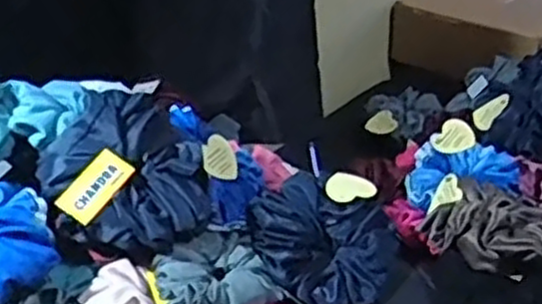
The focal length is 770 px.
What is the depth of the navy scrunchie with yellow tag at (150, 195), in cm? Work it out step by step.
Edge pixels: (36, 175), (205, 175)
Physical size ≈ 13.8 cm
Size in the image = 205 − 36 = 169 px
Distance = focal length × physical size / size in the image = 770 × 13.8 / 169 = 62.9 cm
